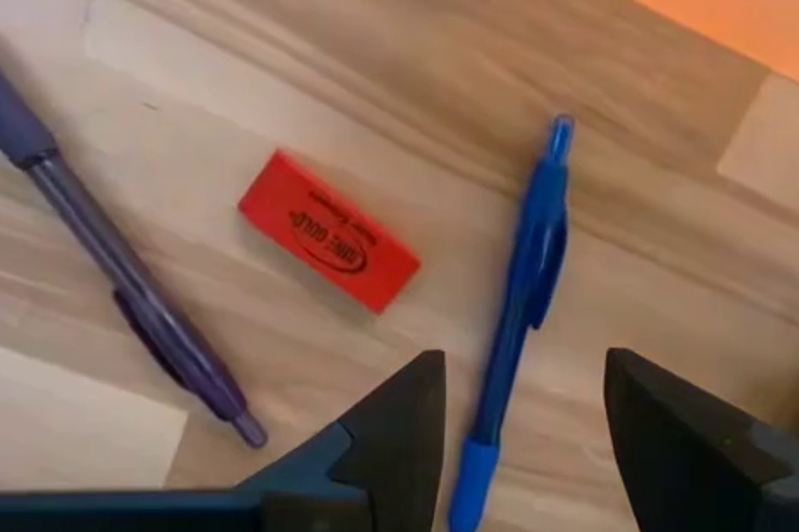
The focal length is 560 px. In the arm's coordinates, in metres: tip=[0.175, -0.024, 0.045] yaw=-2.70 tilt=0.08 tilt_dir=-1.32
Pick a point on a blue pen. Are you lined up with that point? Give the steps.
Blue pen: pixel (543, 222)
Going straight down, the gripper lands at: (513, 288)
Offset right in the image ≈ 0.008 m
Offset up in the image ≈ 0.019 m
Image right, in the arm's axes = (cos(yaw), sin(yaw)) = (cos(-2.70), sin(-2.70)) = (-0.904, -0.427)
Image up, in the arm's axes = (-sin(yaw), cos(yaw)) = (0.427, -0.904)
Move = offset right × image right + offset up × image up = 0.008 × (-0.904, -0.427) + 0.019 × (0.427, -0.904) = (0.001, -0.021) m
Goal = tip + move = (0.175, -0.024) + (0.001, -0.021) = (0.176, -0.045) m
Distance to move = √(0.001² + (-0.021)²) = 0.021 m
Lined up (within 0.02 m)? 0.021 ≥ 0.02, so no
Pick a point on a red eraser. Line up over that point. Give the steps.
Red eraser: pixel (290, 205)
Going straight down, the gripper lands at: (513, 288)
Offset right in the image ≈ -0.061 m
Offset up in the image ≈ 0.025 m
Image right, in the arm's axes = (cos(yaw), sin(yaw)) = (cos(-2.70), sin(-2.70)) = (-0.904, -0.427)
Image up, in the arm's axes = (-sin(yaw), cos(yaw)) = (0.427, -0.904)
Move = offset right × image right + offset up × image up = -0.061 × (-0.904, -0.427) + 0.025 × (0.427, -0.904) = (0.066, 0.003) m
Goal = tip + move = (0.175, -0.024) + (0.066, 0.003) = (0.241, -0.021) m
Distance to move = √(0.066² + 0.003²) = 0.066 m
Lined up to begin with (within 0.02 m)? 0.066 ≥ 0.02, so no
